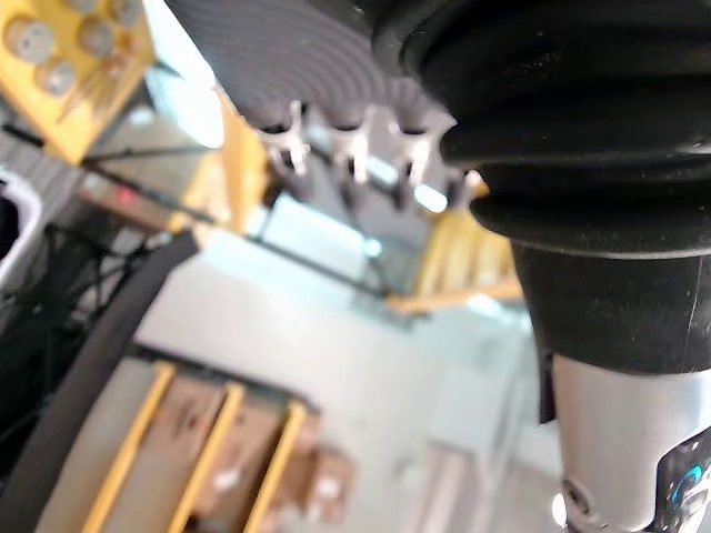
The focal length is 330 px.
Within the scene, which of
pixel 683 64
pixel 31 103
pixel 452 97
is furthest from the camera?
pixel 31 103

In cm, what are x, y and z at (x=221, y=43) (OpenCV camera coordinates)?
(-3.6, -5.9, 8.4)

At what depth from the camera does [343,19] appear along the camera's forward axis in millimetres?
69

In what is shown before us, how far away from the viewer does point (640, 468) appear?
8.8 cm

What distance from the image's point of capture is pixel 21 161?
1070mm

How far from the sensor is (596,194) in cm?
6.1

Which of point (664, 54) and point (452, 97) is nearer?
point (664, 54)

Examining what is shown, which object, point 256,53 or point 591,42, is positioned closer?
point 591,42

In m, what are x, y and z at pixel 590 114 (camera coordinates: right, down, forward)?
(0.032, -0.023, 0.048)

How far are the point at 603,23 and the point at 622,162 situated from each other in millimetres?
19

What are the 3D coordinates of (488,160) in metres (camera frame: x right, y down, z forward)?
(0.024, -0.024, 0.068)

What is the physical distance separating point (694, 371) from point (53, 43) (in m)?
1.092

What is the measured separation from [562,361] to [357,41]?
0.320ft

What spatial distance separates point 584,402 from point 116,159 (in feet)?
4.363

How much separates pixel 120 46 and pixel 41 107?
0.883 feet

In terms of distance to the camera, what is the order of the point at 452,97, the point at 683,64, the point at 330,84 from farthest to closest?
the point at 330,84
the point at 452,97
the point at 683,64

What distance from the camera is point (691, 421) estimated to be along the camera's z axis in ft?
0.272

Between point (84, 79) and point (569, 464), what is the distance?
1.207 m

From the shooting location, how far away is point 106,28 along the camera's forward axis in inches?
31.84

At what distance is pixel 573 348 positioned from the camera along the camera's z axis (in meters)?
0.088

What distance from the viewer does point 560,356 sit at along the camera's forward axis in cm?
9.4

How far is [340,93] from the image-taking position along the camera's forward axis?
3.69 inches

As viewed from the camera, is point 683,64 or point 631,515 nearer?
point 683,64
